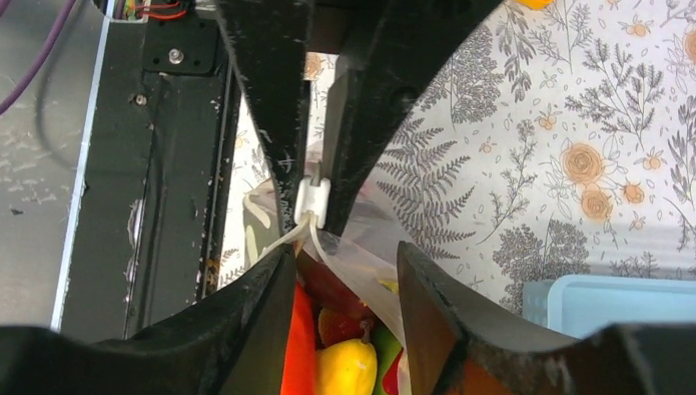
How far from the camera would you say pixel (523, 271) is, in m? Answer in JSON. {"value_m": 0.400}
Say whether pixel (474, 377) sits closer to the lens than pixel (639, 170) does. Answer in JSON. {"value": true}
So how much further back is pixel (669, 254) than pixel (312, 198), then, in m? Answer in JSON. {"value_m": 0.263}
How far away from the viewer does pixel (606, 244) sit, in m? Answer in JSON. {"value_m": 0.404}
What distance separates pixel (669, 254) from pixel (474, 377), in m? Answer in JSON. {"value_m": 0.444}
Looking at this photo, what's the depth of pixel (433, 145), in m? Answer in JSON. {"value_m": 0.418}
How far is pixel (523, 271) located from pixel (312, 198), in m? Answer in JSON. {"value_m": 0.319}
